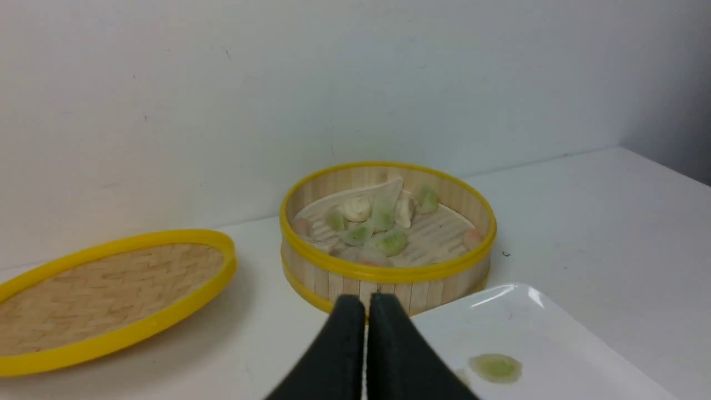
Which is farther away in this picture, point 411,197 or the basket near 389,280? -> Point 411,197
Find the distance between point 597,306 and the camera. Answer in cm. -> 58.9 cm
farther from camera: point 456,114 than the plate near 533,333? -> Yes
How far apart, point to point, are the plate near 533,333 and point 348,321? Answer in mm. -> 490 mm
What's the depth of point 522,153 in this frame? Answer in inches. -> 34.7 in
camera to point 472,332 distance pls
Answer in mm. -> 531 mm
